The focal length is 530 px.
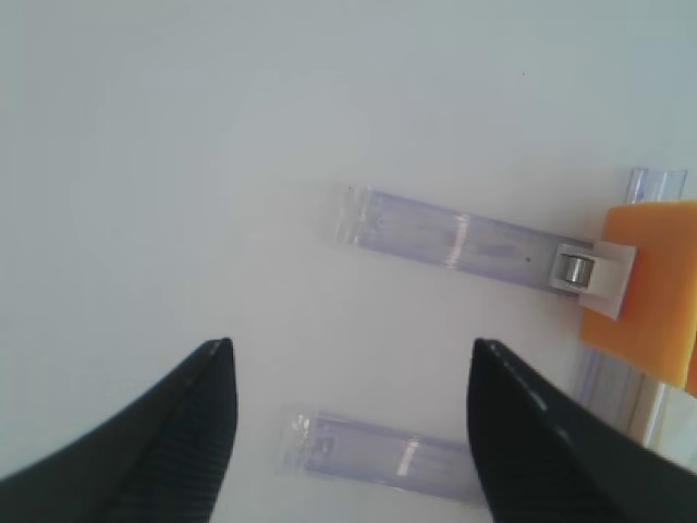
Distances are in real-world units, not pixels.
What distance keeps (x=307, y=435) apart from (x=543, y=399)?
0.261 m

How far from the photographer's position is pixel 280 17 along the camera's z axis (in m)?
0.311

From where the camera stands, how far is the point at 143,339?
0.316 metres

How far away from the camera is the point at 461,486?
33.4cm

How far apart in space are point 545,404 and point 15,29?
33.8cm

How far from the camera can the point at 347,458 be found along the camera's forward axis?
12.95 inches

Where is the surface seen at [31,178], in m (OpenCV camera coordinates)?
(-0.182, -0.034, 0.307)

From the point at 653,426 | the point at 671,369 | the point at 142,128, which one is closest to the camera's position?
the point at 671,369

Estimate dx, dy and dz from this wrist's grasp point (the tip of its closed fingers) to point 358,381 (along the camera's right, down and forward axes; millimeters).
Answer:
(5, 60, 205)

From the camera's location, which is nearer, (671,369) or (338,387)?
(671,369)

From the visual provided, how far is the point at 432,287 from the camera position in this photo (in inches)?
12.82

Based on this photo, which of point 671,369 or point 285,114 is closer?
point 671,369

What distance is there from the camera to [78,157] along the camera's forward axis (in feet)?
1.009

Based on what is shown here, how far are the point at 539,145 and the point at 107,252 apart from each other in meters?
0.264

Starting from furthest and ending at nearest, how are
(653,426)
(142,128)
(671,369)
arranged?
(653,426) > (142,128) > (671,369)

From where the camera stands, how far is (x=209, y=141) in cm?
31.2

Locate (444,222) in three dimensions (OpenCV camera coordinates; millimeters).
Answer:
(58, -9, 323)

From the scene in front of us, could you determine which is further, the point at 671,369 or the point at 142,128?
the point at 142,128

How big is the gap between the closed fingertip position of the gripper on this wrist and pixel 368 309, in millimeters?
204

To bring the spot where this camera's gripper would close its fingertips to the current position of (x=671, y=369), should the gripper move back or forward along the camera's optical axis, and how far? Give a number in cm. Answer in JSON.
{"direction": "forward", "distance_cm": 11.3}

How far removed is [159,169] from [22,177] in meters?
0.076

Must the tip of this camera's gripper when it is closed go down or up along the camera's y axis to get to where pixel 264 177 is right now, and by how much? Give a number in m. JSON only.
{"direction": "up", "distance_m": 0.064}

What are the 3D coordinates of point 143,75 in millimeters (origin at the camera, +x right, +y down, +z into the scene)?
(-118, -93, 307)

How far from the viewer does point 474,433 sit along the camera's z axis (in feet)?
0.375

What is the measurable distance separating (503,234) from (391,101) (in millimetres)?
105

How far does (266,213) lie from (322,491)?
17.4 centimetres

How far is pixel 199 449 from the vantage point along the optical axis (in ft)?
0.309
